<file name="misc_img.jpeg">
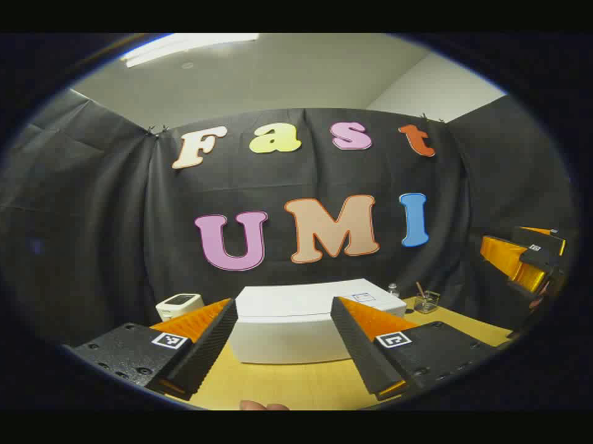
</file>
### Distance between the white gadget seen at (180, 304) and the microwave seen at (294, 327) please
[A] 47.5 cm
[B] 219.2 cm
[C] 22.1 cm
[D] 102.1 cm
A

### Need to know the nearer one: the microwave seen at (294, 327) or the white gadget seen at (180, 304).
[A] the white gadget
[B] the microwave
B

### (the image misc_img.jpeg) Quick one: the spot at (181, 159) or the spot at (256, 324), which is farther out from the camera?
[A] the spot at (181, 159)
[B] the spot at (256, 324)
A

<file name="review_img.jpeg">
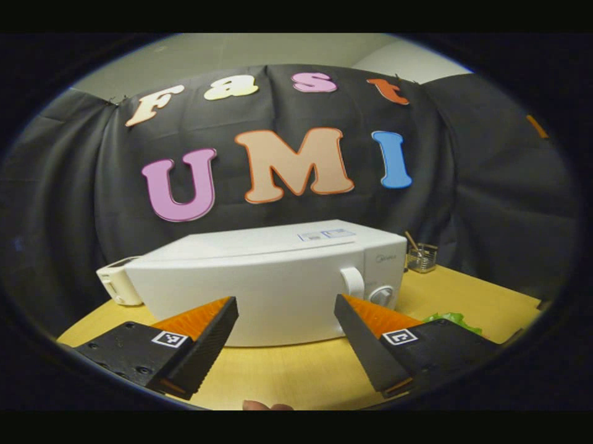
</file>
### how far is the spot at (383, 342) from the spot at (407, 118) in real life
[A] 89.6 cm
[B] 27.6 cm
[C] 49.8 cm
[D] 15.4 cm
A

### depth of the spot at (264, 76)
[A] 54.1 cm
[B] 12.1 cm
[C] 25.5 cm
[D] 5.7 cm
A

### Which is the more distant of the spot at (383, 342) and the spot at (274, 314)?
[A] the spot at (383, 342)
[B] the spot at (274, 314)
B

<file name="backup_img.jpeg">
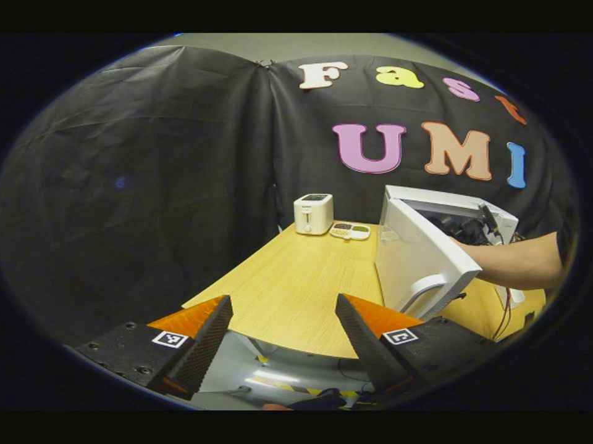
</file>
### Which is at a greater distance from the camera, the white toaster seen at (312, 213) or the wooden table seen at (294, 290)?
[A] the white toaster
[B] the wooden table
A

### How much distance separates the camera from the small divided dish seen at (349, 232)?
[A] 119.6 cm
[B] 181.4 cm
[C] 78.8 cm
C

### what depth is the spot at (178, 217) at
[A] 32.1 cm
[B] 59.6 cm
B

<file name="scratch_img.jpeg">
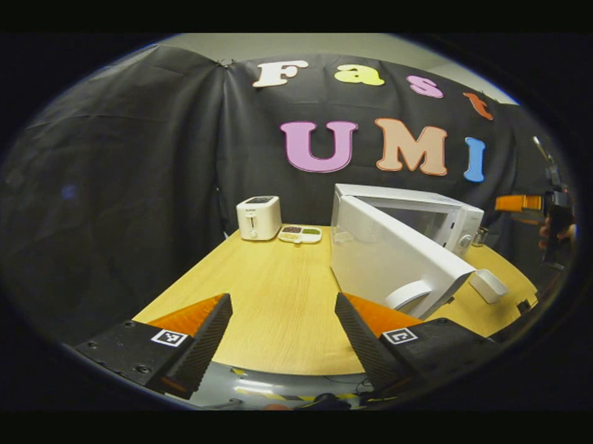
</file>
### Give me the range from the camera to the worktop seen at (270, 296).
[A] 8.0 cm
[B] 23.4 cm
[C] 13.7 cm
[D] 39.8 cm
D

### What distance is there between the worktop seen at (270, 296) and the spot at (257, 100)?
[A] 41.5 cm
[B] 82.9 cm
B

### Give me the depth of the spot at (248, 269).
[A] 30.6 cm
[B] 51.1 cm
B

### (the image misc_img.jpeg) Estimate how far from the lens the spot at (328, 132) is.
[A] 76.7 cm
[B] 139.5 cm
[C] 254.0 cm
A

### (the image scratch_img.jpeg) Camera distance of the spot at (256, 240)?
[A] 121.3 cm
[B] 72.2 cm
B

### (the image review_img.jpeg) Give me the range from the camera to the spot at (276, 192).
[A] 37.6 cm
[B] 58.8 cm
B

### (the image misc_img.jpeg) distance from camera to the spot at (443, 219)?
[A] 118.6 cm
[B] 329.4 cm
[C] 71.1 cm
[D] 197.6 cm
C

